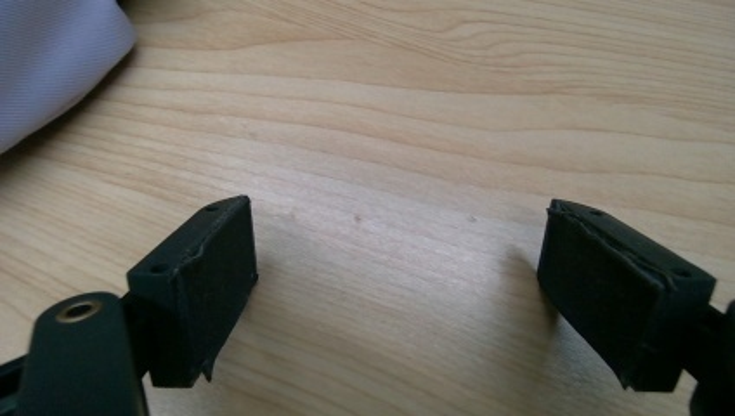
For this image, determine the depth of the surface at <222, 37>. I'd estimate 15 centimeters.
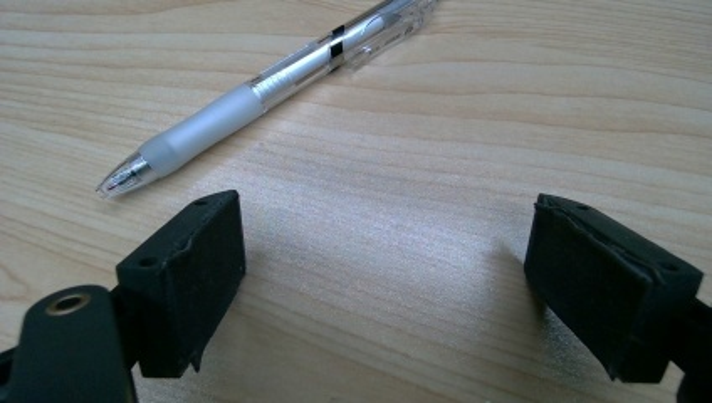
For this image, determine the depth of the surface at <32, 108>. I'd estimate 13 centimeters.
